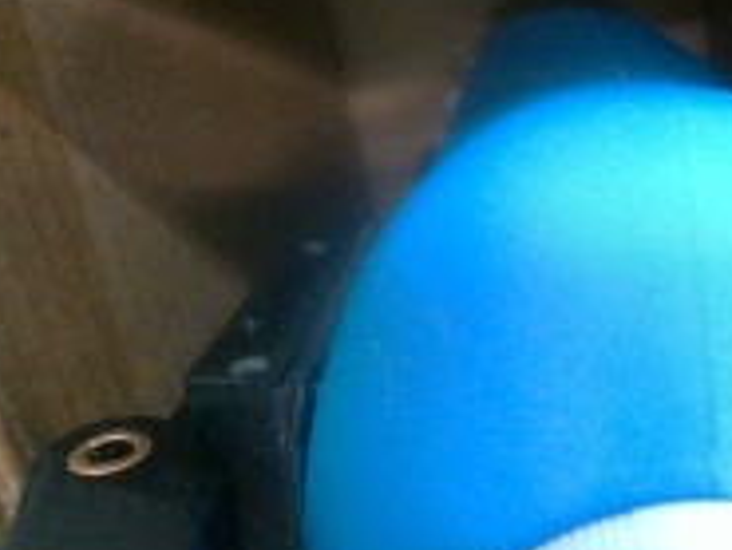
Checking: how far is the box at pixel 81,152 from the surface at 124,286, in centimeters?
1.6 cm

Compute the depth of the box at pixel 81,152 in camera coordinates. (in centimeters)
10.2 cm

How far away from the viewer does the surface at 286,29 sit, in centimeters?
18.2 cm

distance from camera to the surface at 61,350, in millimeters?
93 mm

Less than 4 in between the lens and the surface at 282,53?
no

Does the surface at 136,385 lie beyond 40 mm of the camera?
yes

